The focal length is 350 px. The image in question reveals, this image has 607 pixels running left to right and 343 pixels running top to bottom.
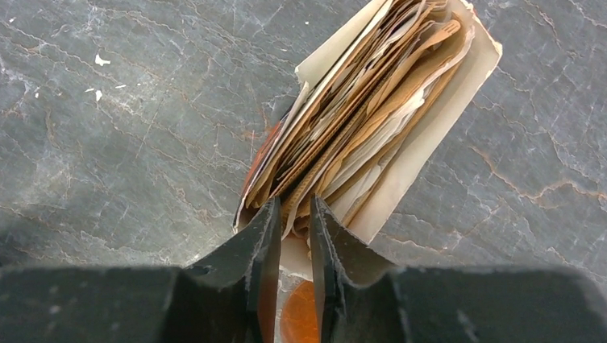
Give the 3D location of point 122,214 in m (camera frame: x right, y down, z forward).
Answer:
(-0.139, 0.033, 0.265)

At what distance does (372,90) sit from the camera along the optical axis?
6.07 inches

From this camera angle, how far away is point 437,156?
11.48 inches

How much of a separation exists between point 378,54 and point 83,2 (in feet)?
0.739

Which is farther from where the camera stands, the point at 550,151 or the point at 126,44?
the point at 550,151

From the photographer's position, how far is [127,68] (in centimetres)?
25.3

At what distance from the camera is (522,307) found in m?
0.032

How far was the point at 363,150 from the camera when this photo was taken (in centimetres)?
15.6

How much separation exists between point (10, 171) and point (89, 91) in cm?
8.3

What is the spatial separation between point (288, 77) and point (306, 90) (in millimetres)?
131

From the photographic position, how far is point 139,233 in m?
0.268

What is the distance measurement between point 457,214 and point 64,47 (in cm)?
33.4

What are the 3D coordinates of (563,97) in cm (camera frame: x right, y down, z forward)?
(22.4, -6.4, 29.9)

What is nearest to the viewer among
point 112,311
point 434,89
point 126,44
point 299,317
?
point 112,311

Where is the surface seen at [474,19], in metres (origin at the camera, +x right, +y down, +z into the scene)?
(0.074, -0.066, 0.151)

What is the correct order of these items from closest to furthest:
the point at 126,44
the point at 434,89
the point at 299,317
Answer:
the point at 434,89 < the point at 126,44 < the point at 299,317

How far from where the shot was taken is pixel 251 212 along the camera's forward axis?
149 millimetres

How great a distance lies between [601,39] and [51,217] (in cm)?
47.1

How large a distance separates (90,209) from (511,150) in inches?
13.60

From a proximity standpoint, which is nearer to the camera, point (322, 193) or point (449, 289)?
point (449, 289)

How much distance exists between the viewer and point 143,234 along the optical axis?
0.268 metres

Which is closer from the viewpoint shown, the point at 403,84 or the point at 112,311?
the point at 112,311

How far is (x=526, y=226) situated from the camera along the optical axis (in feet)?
1.017
